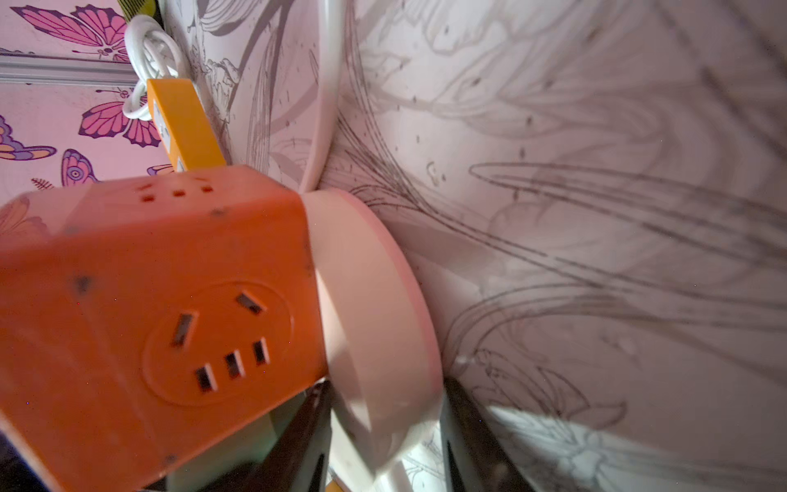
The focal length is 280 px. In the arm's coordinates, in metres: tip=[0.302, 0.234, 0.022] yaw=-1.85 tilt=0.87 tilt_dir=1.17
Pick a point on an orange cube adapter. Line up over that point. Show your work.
Orange cube adapter: at (162, 329)
Going straight down, the gripper lands at: (388, 399)
Offset right in the picture ≈ -0.020 m
Offset up in the picture ≈ 0.041 m
Picture right, in the arm's axes = (cos(yaw), sin(yaw)) = (cos(-1.85), sin(-1.85)) = (-0.276, -0.961)
Picture up, in the arm's axes = (-sin(yaw), cos(yaw)) = (0.961, -0.276)
Move = offset right × picture right + offset up × picture up = -0.020 × (-0.276, -0.961) + 0.041 × (0.961, -0.276) = (0.045, 0.008) m
Target = tip + move = (0.302, 0.234) + (0.045, 0.008) = (0.347, 0.242) m
Distance to move = √(0.045² + 0.008²) = 0.046 m
Lined up to begin with (within 0.02 m)? 0.046 ≥ 0.02, so no
